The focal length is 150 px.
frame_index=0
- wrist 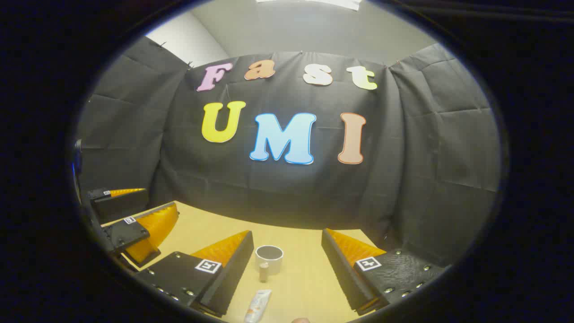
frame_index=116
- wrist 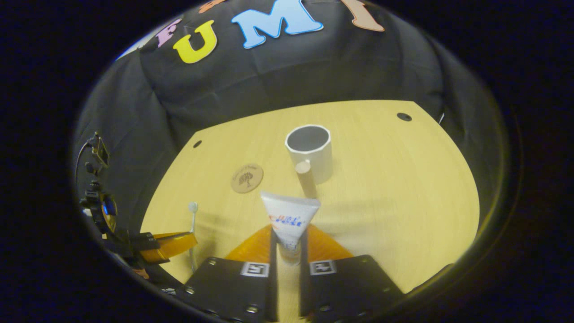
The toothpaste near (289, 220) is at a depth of 11 cm.
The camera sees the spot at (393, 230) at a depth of 17 cm.
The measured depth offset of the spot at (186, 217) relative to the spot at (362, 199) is 7 cm.
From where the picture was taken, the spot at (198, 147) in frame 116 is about 54 cm away.
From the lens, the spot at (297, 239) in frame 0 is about 55 cm away.
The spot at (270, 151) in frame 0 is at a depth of 80 cm.
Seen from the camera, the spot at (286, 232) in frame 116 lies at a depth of 11 cm.
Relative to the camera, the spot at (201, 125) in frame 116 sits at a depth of 76 cm.
